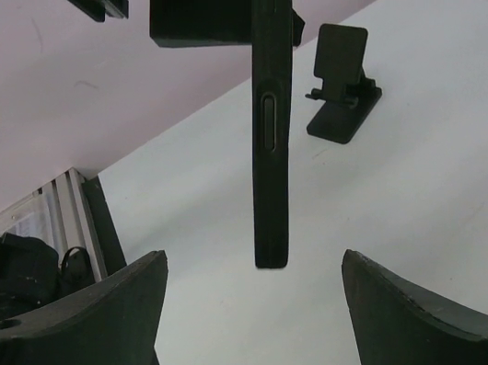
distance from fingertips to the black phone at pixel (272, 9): 0.09 m
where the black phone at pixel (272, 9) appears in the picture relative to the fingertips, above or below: above
